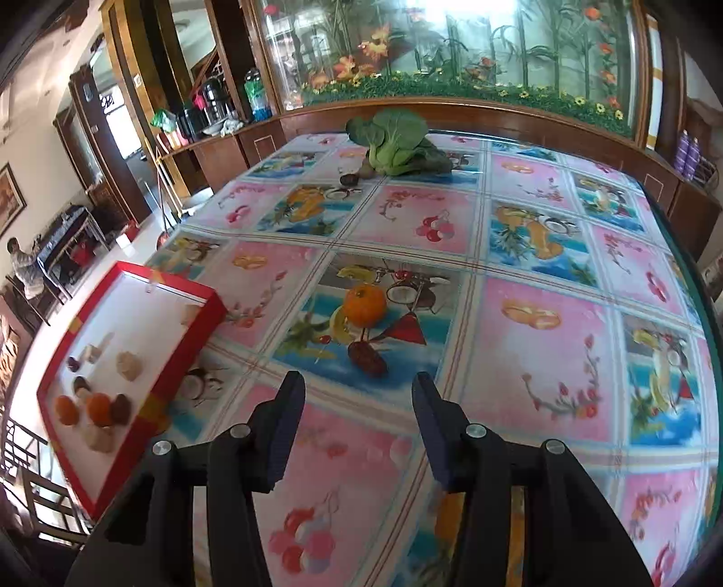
the spot at pixel column 262, row 220 depth beyond the spot at pixel column 404, row 363 (mm): 160
the spot at pixel column 294, row 165 depth beyond the spot at pixel column 527, row 321 (mm): 270
the spot at pixel column 213, row 86 depth beyond the spot at pixel column 389, row 291 (mm): 894
the spot at pixel column 459, row 435 z-depth (mm): 75
